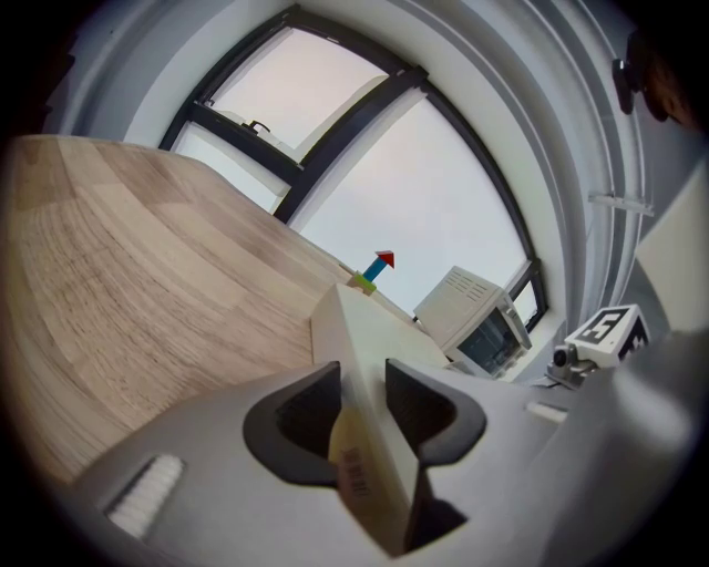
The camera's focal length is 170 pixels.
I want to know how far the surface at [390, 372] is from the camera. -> 10.2 centimetres.
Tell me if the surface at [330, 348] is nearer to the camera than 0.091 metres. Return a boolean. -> false
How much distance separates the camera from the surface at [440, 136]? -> It's roughly 70.2 centimetres from the lens.
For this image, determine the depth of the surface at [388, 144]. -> Close to 70.7 centimetres.
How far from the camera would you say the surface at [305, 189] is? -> 66.3 centimetres from the camera.
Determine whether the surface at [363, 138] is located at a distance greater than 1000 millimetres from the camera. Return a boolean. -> false
